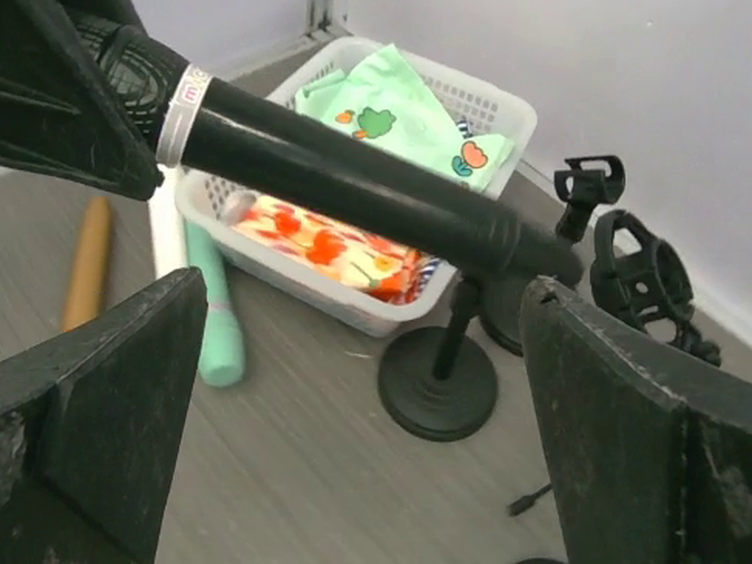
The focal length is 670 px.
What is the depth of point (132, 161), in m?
0.223
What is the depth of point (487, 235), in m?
0.257
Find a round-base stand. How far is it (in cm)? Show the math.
Location: (442, 408)
Edges: (379, 384), (496, 384)
Apparent size = 496 - 379 = 117 px
True size ~ 10.8 cm
Distance from the camera = focal length * true size / apparent size = 670 * 10.8 / 117 = 61.8 cm
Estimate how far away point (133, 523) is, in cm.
10.7
